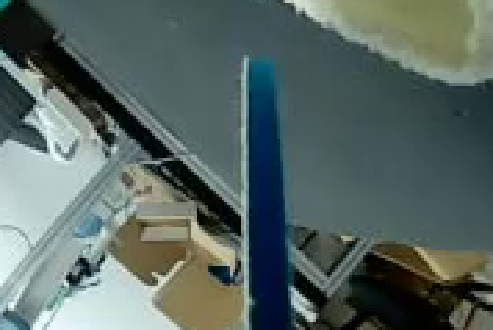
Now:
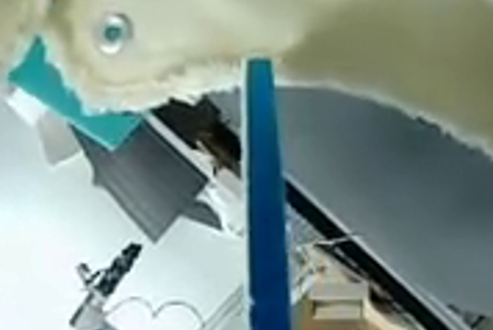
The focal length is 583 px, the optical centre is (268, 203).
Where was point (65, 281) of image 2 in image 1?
out of view
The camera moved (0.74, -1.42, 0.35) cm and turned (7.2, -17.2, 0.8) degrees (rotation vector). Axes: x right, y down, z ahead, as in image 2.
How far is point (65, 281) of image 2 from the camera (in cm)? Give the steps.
Same point in image 1: out of view, so can't triangulate
Estimated depth ≈ 360.9 cm
